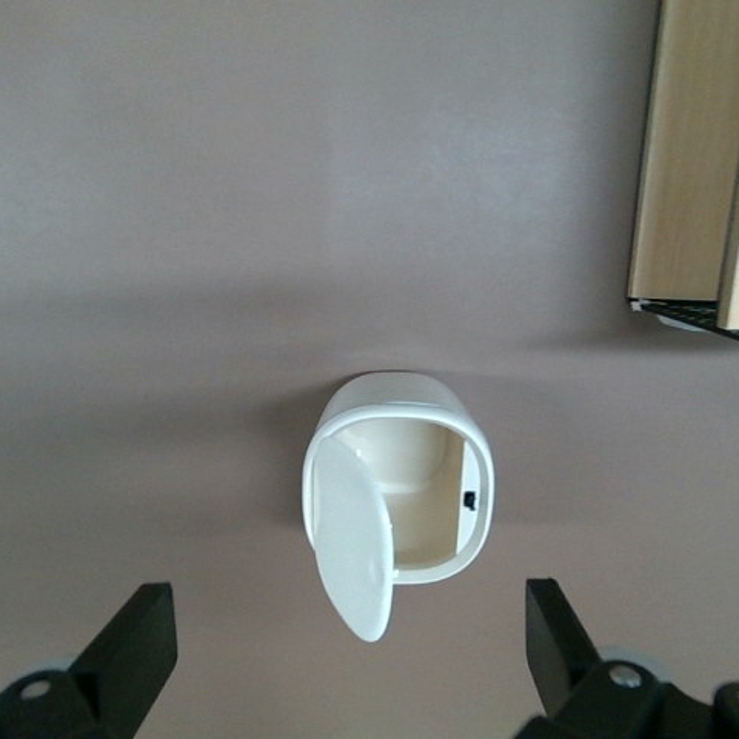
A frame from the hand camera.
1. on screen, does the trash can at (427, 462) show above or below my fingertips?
Above
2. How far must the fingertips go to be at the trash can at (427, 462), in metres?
0.386 m
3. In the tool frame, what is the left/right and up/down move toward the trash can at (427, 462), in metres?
0.038 m to the right; 0.078 m down
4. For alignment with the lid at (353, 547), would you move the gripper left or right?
Left
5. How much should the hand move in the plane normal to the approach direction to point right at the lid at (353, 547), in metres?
0.018 m to the left; 0.092 m down
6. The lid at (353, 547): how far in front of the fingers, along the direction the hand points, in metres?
0.223 m
